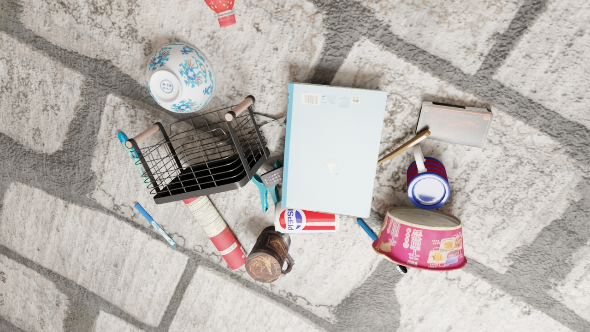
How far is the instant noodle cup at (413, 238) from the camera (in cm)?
81.2
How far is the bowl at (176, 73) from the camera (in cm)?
83.3
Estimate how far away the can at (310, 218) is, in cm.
88.9
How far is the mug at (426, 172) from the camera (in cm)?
79.8
